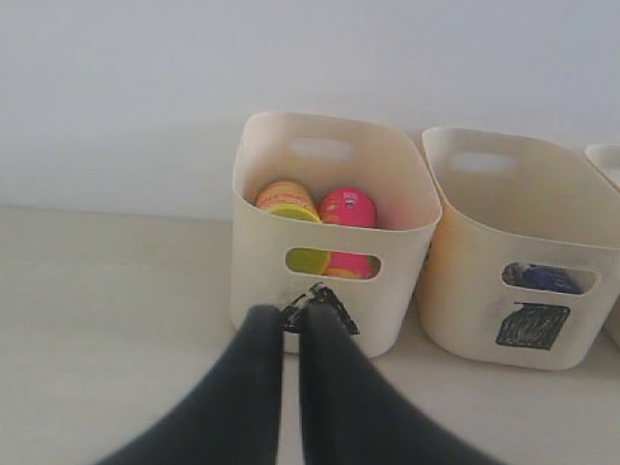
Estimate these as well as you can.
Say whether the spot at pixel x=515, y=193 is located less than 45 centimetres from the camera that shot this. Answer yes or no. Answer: no
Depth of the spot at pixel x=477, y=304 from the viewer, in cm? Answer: ~55.0 centimetres
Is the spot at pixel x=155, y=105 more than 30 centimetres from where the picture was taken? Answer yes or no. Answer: yes
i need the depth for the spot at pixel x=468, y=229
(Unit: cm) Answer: ~52.5 centimetres
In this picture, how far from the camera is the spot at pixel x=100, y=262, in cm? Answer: ~63.7 centimetres
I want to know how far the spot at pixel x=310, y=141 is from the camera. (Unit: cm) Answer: ~70.1 centimetres
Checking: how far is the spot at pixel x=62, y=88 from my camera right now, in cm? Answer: ~64.2 centimetres
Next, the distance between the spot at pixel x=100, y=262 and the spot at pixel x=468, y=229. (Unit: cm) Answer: ~36.5 centimetres
